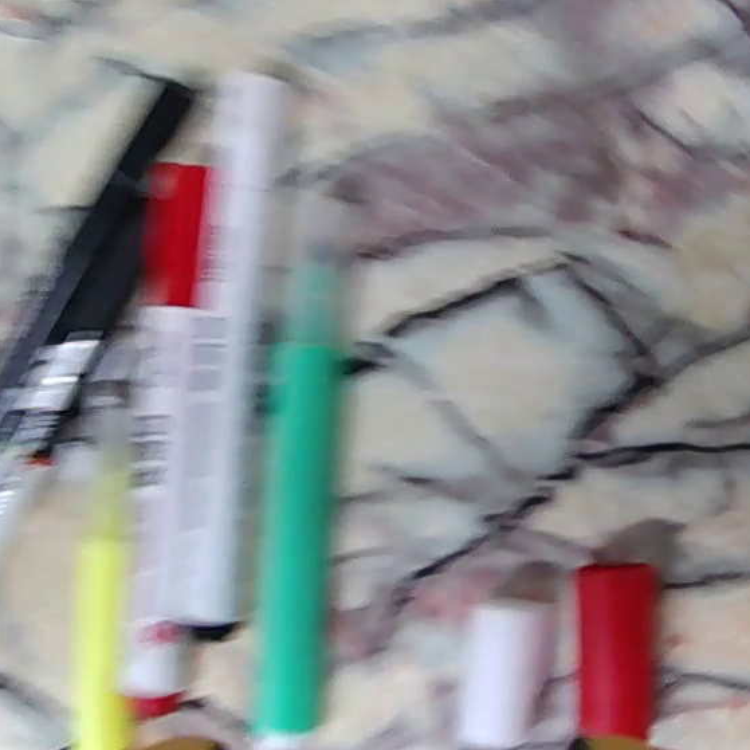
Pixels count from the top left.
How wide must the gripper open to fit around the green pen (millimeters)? 16
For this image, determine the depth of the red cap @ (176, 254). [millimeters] 226
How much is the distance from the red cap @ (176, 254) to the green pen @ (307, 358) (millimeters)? 48
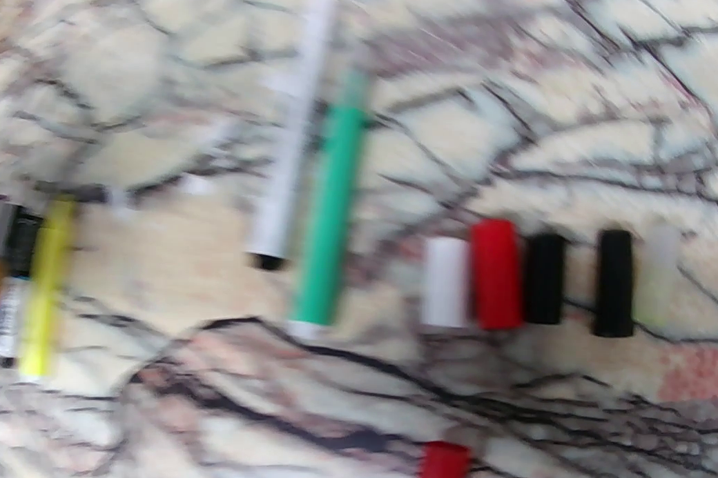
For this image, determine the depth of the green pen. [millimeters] 181
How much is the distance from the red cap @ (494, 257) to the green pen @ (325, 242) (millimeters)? 65
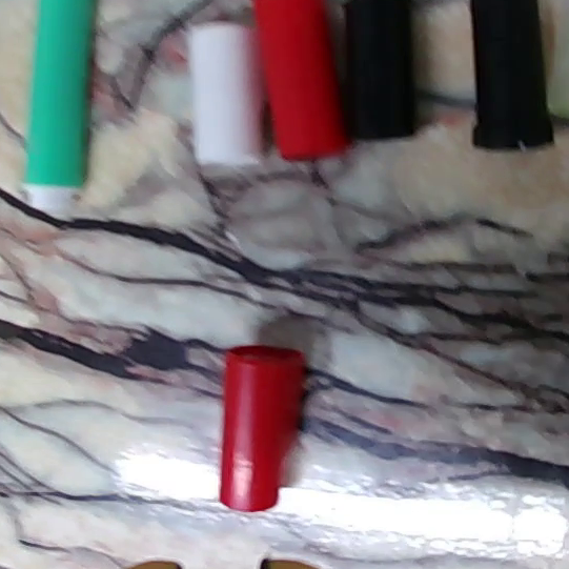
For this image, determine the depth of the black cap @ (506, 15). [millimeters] 132
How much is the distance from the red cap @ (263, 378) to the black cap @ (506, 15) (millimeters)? 92
